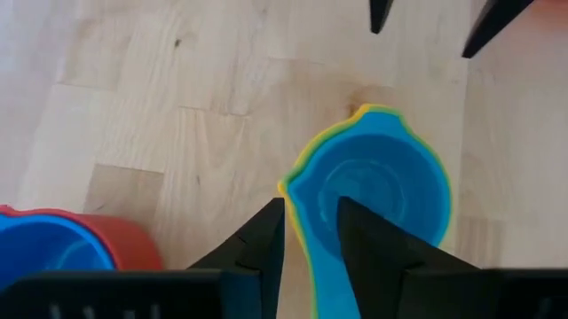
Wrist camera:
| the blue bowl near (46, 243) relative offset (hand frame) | 13.8 centimetres to the left, 3.7 centimetres down, 3.0 centimetres forward |
